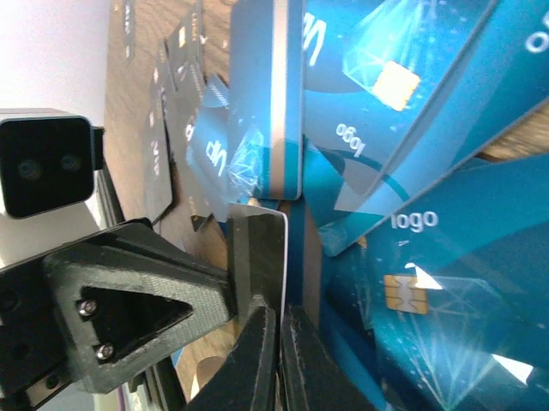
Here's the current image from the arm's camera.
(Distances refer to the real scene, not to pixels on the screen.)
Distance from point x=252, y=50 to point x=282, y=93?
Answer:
0.031 metres.
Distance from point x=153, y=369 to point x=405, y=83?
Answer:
0.310 metres.
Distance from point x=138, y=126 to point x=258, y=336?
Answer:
0.288 metres.
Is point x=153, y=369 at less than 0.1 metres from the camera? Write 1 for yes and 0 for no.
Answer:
0
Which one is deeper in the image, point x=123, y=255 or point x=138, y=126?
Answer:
Point x=138, y=126.
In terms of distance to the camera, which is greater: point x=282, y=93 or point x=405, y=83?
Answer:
Point x=282, y=93.
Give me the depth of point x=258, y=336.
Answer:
0.074 metres.
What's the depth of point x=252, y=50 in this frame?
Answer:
0.133 metres.
